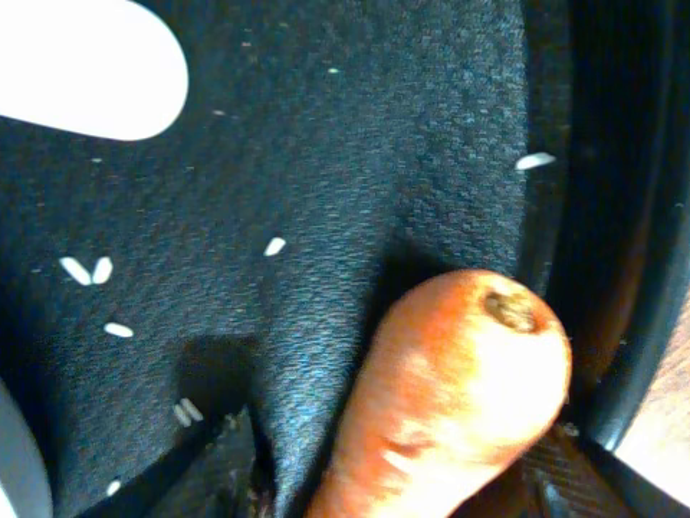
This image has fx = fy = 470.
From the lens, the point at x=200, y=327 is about 11.0 cm away.
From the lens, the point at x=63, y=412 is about 12.7 cm away.
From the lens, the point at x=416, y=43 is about 7.8 cm away.
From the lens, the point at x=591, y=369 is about 8.9 cm away.
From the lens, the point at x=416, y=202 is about 9.0 cm away.
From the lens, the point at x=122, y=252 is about 10.4 cm away.
